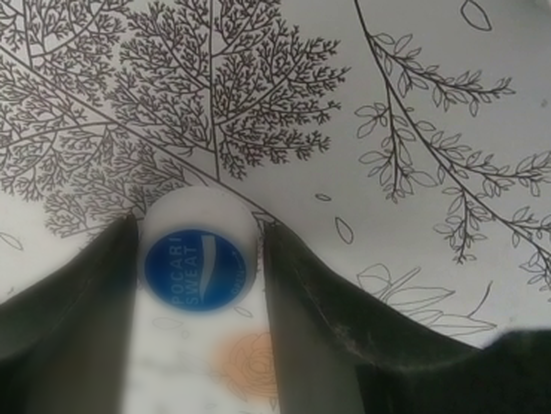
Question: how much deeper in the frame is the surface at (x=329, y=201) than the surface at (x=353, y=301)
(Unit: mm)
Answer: 53 mm

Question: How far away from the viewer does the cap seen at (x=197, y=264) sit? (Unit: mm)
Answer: 134 mm

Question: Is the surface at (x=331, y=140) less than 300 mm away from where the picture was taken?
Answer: yes

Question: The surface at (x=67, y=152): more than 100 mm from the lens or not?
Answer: yes

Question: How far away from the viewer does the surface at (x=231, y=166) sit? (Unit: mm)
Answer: 143 mm

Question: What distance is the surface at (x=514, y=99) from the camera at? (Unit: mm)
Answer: 137 mm

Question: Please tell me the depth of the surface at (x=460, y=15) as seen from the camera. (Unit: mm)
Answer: 127 mm

